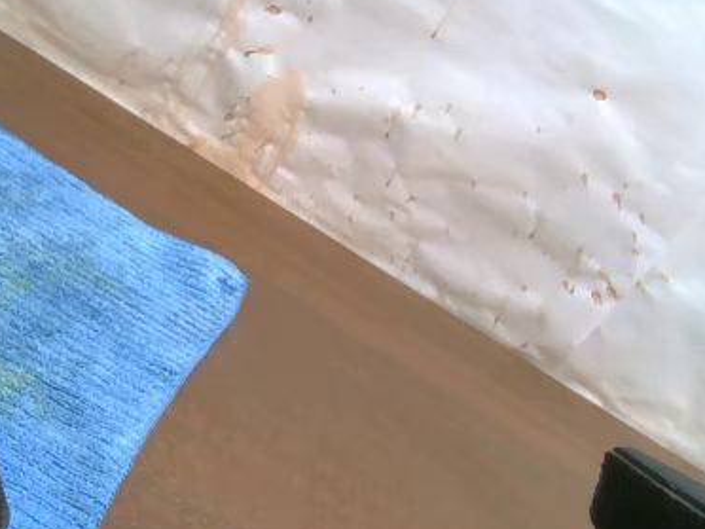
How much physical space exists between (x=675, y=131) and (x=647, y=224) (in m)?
0.09

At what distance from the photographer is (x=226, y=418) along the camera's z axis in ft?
1.15

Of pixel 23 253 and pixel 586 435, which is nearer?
pixel 23 253

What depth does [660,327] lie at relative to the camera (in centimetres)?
65.0

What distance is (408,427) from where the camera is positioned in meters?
0.45

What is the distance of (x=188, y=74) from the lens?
1.929 feet

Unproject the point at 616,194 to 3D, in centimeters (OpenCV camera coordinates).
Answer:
(24.6, -6.6, 60.5)

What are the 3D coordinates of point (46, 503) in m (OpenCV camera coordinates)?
(-0.130, 0.102, 0.248)

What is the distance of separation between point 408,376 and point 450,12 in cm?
32.2

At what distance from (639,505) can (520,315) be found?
587 mm

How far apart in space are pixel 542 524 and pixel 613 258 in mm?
284

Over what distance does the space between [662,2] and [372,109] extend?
0.26 m

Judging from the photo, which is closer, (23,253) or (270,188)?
(23,253)

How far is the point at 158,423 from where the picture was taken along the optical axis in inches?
12.51

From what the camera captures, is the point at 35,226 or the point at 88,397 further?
the point at 35,226

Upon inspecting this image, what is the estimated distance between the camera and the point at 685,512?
77 mm

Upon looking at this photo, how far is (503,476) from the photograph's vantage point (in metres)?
0.47

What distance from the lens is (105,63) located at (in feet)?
1.93

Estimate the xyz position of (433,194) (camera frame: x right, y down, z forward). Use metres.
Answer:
(0.077, -0.069, 0.617)

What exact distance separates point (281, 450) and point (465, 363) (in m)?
0.27

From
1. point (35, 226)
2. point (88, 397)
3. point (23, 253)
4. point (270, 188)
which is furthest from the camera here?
point (270, 188)

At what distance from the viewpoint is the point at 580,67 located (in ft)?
1.87

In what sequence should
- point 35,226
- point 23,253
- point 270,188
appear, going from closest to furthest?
point 23,253 → point 35,226 → point 270,188
